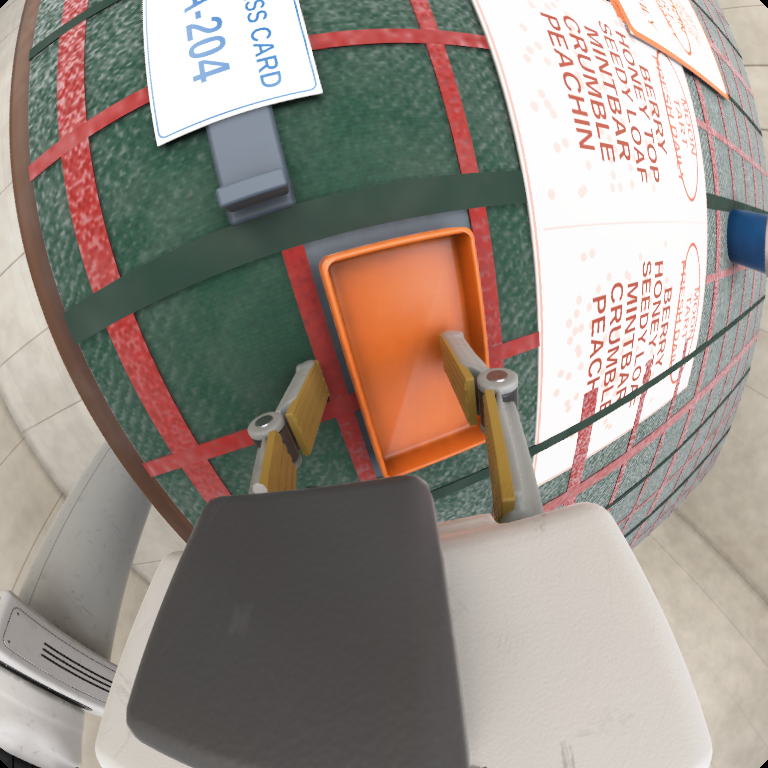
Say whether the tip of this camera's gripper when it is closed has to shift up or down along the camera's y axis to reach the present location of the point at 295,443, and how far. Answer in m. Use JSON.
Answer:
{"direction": "down", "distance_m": 0.032}

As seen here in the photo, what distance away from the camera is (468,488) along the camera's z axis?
27.0 cm

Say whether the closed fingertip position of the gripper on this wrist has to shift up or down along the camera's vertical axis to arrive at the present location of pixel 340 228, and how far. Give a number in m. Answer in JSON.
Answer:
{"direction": "up", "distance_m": 0.079}

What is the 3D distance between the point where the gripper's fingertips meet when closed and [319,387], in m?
0.036

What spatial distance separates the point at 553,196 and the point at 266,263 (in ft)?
0.623

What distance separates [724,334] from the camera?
1.135 ft

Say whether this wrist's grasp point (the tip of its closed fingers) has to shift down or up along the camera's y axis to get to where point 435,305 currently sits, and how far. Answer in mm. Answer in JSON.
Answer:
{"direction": "up", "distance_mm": 42}

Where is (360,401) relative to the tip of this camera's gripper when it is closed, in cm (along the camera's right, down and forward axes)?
(-1.2, 1.3, 0.1)

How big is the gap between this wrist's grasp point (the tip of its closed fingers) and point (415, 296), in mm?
50

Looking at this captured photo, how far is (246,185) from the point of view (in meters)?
0.112

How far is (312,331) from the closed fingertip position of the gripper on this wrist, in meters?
0.047

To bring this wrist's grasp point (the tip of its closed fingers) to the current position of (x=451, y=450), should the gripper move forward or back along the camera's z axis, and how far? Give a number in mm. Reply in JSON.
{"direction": "forward", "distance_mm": 38}

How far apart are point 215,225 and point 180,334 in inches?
2.49

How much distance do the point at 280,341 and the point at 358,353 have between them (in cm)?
4.5

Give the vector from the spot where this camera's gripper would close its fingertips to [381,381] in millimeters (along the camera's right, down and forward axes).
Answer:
(-1, 2, 21)

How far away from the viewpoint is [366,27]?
4.10 inches

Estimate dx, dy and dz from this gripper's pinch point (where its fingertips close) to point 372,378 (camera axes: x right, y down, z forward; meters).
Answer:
(-0.006, 0.000, 0.018)

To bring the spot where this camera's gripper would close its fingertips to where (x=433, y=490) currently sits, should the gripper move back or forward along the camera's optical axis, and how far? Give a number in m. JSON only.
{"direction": "forward", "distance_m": 0.083}

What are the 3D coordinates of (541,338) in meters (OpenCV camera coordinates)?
(0.117, -0.034, 0.220)

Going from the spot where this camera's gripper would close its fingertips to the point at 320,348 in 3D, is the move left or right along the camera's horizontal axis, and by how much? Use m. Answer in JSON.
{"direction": "left", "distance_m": 0.035}
